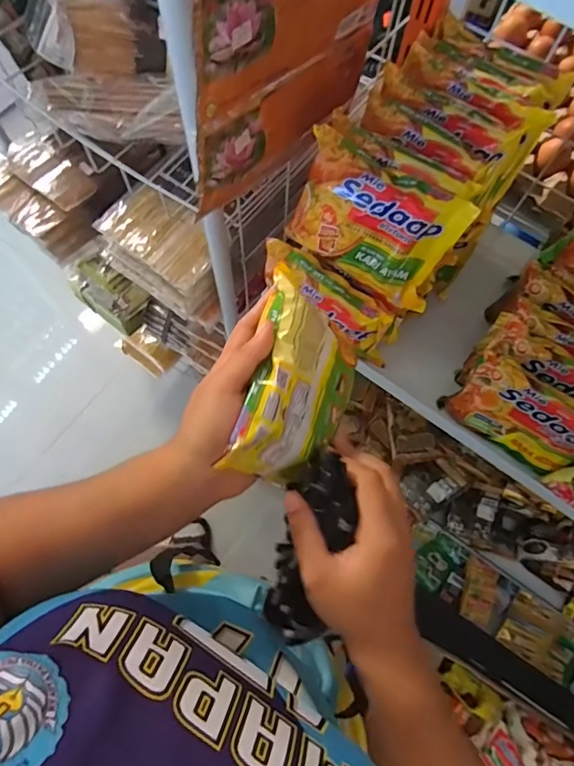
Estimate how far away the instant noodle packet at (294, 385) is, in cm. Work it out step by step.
Endpoints: (286, 263), (225, 469)
Real span ≈ 15.7 cm
Span in the image = √((286 - 225)² + (469 - 263)²) = 215 px
Focal length ≈ 470 px
Distance from the camera = focal length × real span / span in the image = 470 × 15.7 / 215 = 34.3 cm
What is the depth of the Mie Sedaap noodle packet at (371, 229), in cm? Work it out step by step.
Endpoints: (313, 132), (475, 220)
Real span ≈ 16.9 cm
Span in the image = √((475 - 313)² + (220 - 132)²) = 184 px
Distance from the camera = focal length × real span / span in the image = 470 × 16.9 / 184 = 43.2 cm
